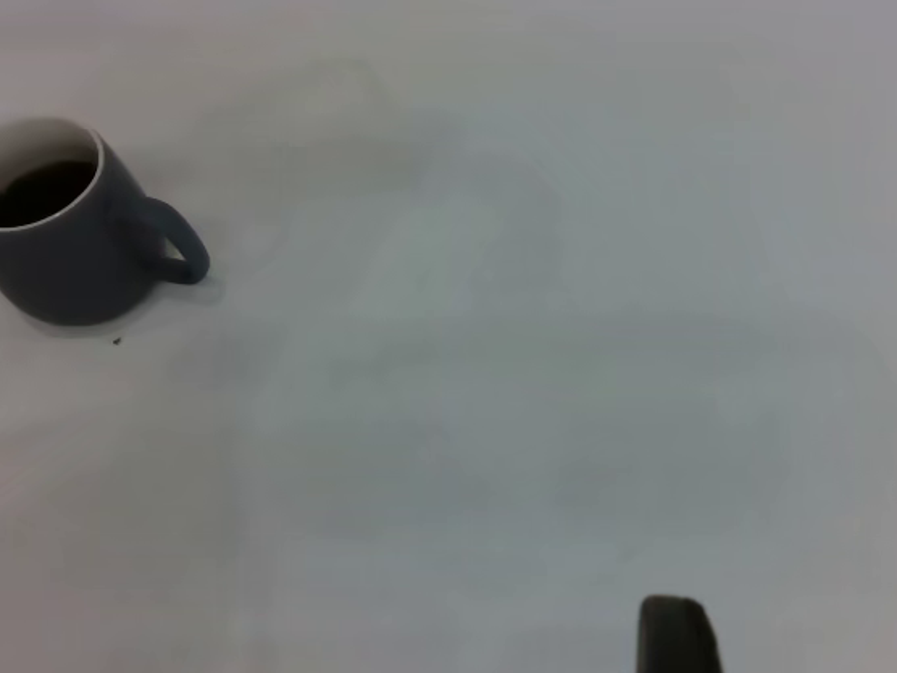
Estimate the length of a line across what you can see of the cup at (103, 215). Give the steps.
Actual size ~ 10.5 cm
Opposite edges: (103, 141), (103, 321)
Size in the image = 321 - 141 = 180 px
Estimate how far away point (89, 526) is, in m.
0.505
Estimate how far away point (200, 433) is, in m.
0.531
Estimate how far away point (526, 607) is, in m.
0.480
